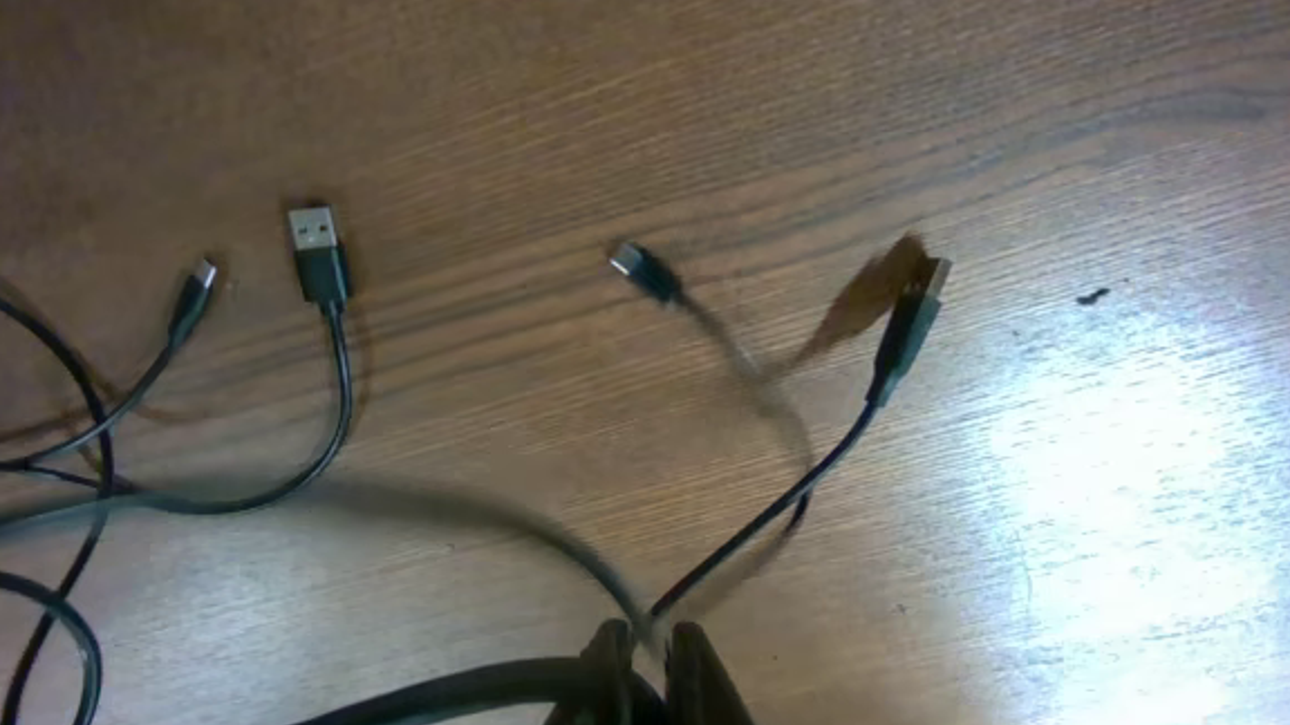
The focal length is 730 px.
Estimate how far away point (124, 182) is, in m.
0.232
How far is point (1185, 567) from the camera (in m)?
0.278
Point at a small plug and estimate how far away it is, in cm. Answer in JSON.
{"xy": [917, 309], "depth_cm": 23.7}
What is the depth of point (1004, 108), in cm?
21.6
